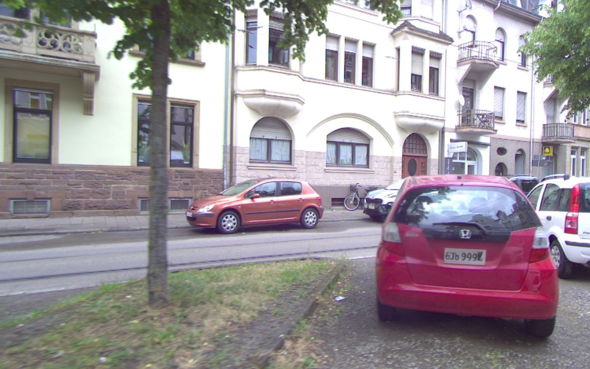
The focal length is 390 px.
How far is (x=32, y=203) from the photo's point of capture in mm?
12420

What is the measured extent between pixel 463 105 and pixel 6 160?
2167 centimetres

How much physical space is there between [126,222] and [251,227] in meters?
3.58

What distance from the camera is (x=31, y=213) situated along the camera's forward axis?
12.2 meters

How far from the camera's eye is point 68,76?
12693mm

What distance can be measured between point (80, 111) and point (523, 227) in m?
13.3

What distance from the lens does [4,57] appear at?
11223mm

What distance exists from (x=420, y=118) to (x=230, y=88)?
941cm

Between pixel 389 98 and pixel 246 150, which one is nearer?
pixel 246 150

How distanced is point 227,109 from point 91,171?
5104 millimetres

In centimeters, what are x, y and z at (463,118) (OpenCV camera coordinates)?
(888, -334, 2020)

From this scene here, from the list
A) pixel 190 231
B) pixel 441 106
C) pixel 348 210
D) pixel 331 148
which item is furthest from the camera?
pixel 441 106

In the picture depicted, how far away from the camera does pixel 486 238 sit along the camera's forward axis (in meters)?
3.42

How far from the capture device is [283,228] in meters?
11.4

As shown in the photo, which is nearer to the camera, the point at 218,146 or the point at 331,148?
the point at 218,146

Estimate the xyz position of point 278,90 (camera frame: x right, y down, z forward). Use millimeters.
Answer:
(-636, -3485, 15168)

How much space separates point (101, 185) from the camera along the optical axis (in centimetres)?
1311

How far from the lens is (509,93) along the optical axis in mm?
23257

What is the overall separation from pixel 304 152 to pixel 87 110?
8.13 m

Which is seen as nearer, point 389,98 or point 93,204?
point 93,204

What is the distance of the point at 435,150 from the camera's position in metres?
20.2

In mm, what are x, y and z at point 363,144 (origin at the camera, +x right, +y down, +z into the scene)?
(3334, -1856, 18776)

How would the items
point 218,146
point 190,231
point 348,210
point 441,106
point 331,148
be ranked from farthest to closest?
1. point 441,106
2. point 331,148
3. point 348,210
4. point 218,146
5. point 190,231
